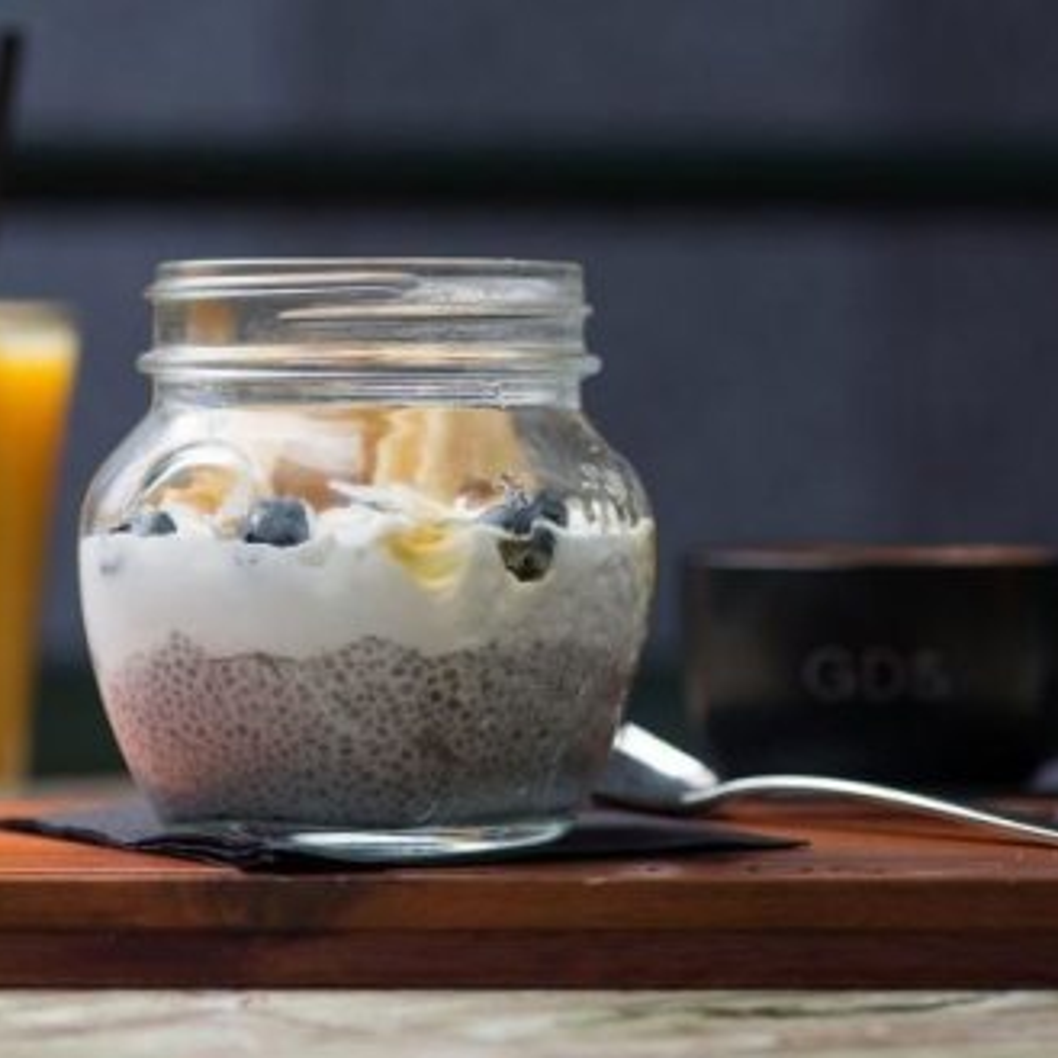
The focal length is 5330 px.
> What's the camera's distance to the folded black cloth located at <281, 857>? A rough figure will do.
~91 centimeters.
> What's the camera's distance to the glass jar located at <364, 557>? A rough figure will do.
~92 centimeters.
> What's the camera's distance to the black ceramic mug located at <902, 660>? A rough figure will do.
~109 centimeters.
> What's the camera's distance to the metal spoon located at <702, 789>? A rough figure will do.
~102 centimeters.
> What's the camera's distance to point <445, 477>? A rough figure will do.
~93 centimeters.
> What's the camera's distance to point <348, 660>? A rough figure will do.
~92 centimeters.
